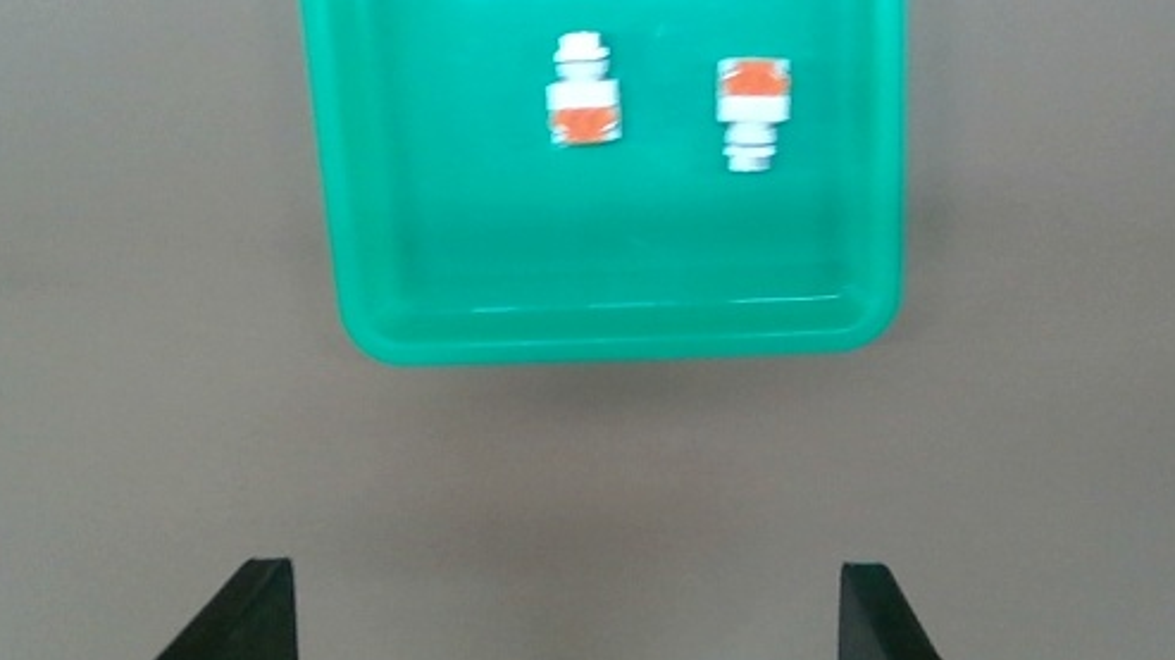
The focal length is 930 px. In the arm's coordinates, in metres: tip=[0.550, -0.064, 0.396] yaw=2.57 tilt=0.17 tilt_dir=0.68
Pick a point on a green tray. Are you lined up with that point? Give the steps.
Green tray: at (487, 241)
Spot straight below the gripper: (648, 171)
Error right in the picture: about -0.099 m
Error up in the picture: about -0.042 m
Picture right, in the arm's axes = (cos(yaw), sin(yaw)) = (cos(2.57), sin(2.57)) = (-0.841, 0.541)
Picture up, in the arm's axes = (-sin(yaw), cos(yaw)) = (-0.541, -0.841)
Move = error right * picture right + error up * picture up = -0.099 * (-0.841, 0.541) + (-0.042) * (-0.541, -0.841) = (0.106, -0.018) m
Goal = tip + move = (0.550, -0.064) + (0.106, -0.018) = (0.656, -0.082) m
Length of the move = sqrt(0.106^2 + (-0.018)^2) = 0.108 m
Lined up (within 0.02 m)? 0.108 >= 0.02, so no
